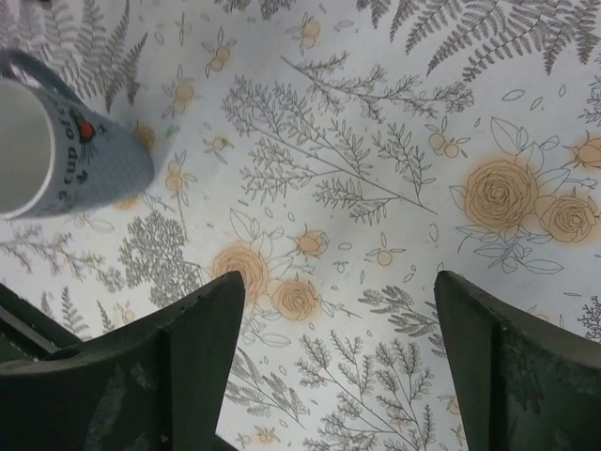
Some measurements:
Prompt: How far does the arm still need to advance before the fingertips are even with the mug near x=34, y=151 in m? No need to be exact.
Response: That'd be 0.10 meters.

Prompt: so is the mug near x=34, y=151 left of the tool tip or what
Response: yes

